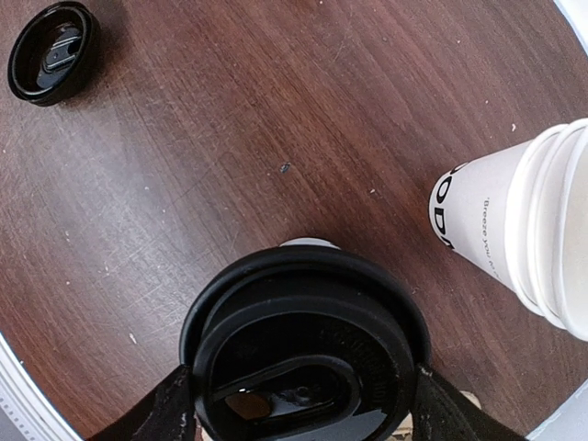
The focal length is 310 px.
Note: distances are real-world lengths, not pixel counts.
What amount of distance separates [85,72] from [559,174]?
0.29m

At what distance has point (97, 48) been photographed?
189 millimetres

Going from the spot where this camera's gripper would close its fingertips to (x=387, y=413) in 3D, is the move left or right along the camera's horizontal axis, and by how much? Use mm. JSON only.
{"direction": "right", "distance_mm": 27}

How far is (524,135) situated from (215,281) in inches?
10.10

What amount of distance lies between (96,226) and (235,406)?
19.7 centimetres

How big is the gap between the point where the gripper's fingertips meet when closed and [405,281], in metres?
0.15

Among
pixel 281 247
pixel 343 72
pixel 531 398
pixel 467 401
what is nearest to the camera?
pixel 467 401

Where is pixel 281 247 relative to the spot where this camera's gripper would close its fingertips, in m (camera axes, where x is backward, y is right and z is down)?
(-0.004, -0.007, -0.045)

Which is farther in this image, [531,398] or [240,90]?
[531,398]

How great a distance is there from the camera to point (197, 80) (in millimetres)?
203

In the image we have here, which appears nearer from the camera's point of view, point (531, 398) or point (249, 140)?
point (249, 140)

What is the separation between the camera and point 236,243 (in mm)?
214

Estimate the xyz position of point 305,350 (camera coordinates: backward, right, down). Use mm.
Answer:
(-84, 2, 38)

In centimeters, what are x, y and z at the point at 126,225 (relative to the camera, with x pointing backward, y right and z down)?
(-21.3, -13.1, 0.6)

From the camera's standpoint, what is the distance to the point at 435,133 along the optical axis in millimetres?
207

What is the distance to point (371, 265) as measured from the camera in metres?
0.09

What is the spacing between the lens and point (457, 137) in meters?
0.21

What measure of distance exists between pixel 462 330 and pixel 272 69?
25.0 centimetres

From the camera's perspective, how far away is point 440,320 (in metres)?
0.22

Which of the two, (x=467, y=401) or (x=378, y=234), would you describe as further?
(x=378, y=234)

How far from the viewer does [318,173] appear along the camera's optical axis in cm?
21.0

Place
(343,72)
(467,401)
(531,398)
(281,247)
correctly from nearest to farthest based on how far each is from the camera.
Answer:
(467,401)
(281,247)
(343,72)
(531,398)

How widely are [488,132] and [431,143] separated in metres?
0.05

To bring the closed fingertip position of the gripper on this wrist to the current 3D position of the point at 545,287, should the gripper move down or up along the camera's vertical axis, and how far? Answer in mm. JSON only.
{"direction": "up", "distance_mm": 30}

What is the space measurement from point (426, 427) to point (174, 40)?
27.2cm

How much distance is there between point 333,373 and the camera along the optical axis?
0.08 m

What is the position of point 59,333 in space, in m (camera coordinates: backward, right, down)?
(-0.222, -0.228, 0.110)
